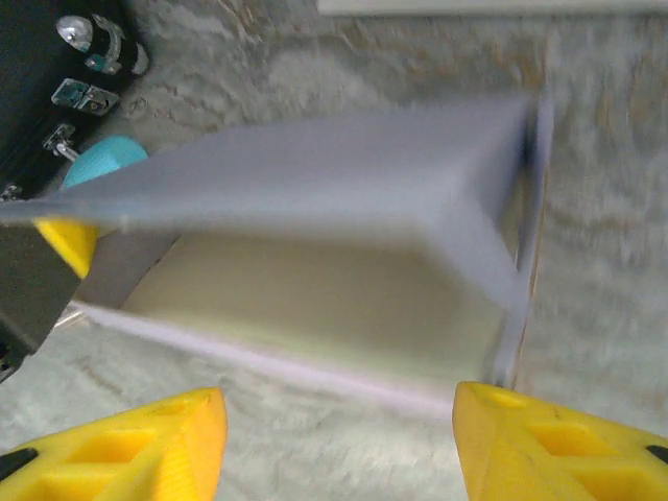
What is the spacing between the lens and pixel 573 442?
7.1 centimetres

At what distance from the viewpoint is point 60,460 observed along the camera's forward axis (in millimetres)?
63

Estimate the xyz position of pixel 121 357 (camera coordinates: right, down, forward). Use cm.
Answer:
(-18.4, 9.2, 34.8)

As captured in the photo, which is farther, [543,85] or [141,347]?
[141,347]

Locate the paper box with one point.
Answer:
(314, 270)

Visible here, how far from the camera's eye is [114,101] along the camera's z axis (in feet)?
1.070

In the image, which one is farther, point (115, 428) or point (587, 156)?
point (587, 156)

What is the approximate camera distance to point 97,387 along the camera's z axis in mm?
364

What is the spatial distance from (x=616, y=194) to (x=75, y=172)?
341mm

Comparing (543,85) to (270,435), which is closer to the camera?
(543,85)

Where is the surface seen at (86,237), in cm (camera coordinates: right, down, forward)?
(-11.4, -0.6, 18.4)

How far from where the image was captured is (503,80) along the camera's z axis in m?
0.204

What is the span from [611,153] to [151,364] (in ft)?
1.116

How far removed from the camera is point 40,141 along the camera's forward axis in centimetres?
33.2

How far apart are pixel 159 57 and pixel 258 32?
9.8cm

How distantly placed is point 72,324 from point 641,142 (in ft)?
1.471

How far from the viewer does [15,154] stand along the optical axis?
334 millimetres

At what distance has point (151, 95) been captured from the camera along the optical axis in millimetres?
325
